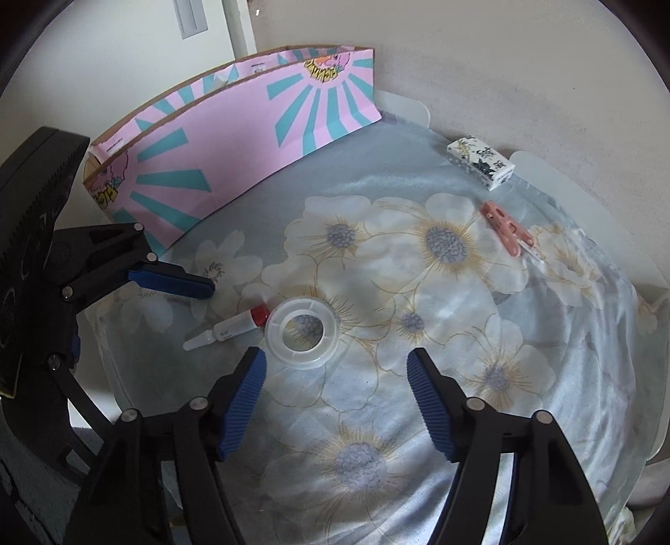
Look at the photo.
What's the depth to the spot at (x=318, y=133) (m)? 0.227 metres
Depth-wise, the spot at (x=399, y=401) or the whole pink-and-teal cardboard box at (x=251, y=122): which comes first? the spot at (x=399, y=401)
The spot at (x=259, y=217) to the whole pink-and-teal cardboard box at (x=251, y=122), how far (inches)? 3.2 inches
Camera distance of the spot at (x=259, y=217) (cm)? 19.4 centimetres
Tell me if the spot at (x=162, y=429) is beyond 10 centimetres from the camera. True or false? false
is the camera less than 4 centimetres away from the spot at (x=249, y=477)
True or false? false
